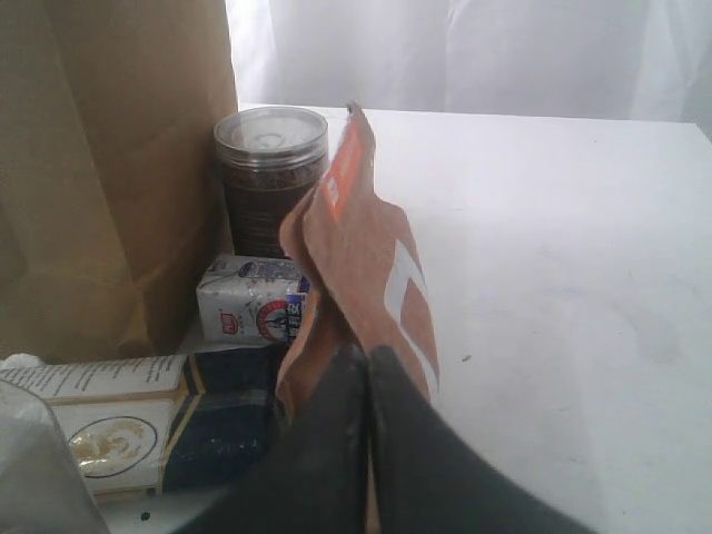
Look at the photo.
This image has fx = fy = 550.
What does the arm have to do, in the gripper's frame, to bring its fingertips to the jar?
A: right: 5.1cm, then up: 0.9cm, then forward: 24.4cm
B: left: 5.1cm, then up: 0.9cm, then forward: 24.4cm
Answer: B
